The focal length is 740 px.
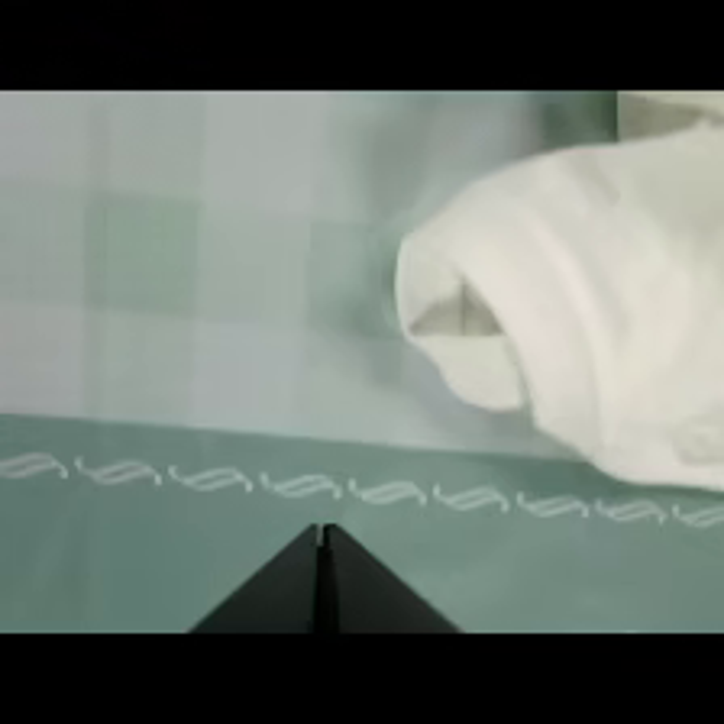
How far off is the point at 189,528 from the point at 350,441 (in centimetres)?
7.6

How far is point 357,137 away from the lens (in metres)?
0.269

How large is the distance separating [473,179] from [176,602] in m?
0.210

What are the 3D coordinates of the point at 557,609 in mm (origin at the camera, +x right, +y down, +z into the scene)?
(112, 95, 341)

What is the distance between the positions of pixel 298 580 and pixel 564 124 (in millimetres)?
212

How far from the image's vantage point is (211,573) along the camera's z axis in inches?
12.30

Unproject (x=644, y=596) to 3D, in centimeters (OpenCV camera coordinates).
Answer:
(15.4, 9.0, 34.6)

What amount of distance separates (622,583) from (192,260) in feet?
0.791

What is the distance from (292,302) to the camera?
284 millimetres

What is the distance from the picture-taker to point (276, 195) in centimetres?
27.2

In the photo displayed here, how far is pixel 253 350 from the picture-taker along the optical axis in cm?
28.8

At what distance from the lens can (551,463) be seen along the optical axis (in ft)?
1.051

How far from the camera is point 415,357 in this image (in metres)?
0.298

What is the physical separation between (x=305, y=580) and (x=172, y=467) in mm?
153

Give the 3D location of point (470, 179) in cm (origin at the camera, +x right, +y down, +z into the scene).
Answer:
(5.9, -8.4, 28.1)

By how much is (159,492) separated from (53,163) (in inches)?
5.12

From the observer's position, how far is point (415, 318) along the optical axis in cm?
28.7

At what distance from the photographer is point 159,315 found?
10.98 inches
